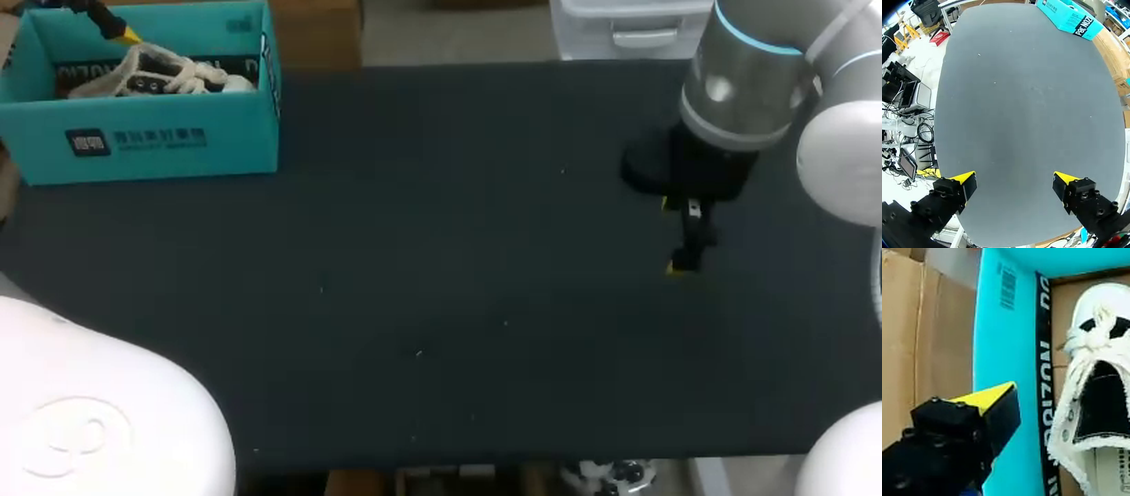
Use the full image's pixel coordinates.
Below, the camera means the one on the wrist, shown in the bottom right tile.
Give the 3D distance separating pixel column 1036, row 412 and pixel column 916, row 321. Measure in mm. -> 384mm
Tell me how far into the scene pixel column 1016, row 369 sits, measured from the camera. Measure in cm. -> 26.3cm
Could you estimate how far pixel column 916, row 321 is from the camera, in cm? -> 56.1cm
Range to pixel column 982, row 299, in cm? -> 22.9cm
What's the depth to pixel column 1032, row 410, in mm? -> 277mm
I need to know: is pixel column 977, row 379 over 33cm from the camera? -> No
